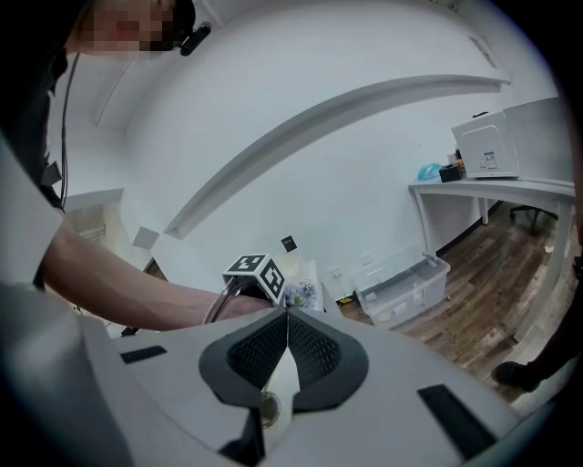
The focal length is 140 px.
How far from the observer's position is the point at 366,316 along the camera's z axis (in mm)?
948

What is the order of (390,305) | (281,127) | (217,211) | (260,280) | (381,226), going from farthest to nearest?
1. (217,211)
2. (381,226)
3. (281,127)
4. (390,305)
5. (260,280)

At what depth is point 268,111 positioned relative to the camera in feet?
2.230

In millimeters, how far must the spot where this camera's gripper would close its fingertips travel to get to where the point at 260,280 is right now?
98

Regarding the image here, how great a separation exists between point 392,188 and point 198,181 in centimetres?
141.3

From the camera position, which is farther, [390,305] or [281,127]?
[281,127]

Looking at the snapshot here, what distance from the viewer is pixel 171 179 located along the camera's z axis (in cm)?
89.4

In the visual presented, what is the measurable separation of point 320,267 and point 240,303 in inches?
37.89

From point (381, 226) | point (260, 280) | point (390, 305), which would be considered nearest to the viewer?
point (260, 280)

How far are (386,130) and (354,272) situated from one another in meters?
1.101

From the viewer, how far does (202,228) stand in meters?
1.130

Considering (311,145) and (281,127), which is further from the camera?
(311,145)

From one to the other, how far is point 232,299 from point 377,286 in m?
1.260

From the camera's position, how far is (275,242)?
106.9 cm

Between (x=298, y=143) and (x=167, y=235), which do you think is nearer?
(x=298, y=143)

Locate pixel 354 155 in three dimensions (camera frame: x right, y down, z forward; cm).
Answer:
(43.4, -56.1, 80.1)

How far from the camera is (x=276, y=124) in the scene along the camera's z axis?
2.297ft

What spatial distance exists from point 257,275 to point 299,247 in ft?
2.851

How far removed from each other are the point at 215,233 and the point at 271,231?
51.3 cm

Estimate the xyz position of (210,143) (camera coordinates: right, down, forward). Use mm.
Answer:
(-559, -668, 781)

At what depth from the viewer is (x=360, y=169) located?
82.4 cm

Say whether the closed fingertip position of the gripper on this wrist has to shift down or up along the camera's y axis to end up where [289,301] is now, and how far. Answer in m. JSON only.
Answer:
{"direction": "down", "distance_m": 0.086}

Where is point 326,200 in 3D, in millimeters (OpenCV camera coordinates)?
(251, -266, 923)

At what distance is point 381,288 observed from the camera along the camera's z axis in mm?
1039

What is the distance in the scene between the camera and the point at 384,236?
936 mm

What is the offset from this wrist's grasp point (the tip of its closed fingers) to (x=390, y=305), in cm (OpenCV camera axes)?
(58.8, 33.3, 54.8)

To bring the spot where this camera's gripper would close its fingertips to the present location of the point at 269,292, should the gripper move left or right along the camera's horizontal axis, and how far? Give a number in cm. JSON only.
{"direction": "left", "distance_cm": 2.5}
